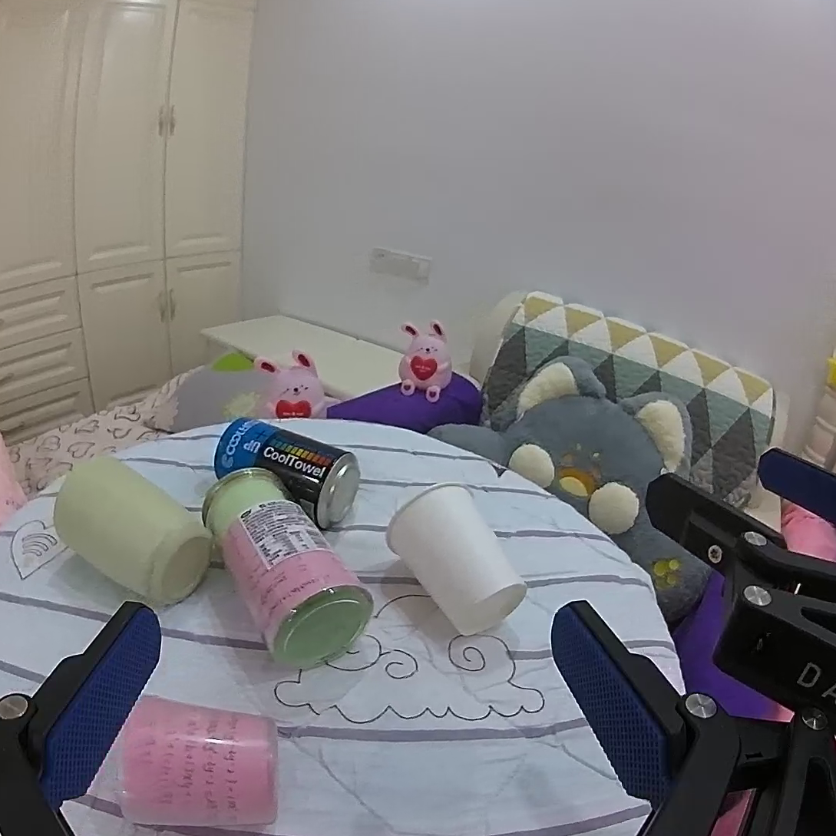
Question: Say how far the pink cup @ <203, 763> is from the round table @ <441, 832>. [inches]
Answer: About 4.7 inches

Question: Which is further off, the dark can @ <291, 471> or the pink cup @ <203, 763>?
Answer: The dark can

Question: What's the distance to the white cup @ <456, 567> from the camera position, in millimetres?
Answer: About 286 millimetres

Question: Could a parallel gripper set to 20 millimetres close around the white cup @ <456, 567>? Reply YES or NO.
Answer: NO

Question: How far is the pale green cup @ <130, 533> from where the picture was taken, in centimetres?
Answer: About 27.7 centimetres

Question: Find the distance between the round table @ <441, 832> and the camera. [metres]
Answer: About 0.179 metres

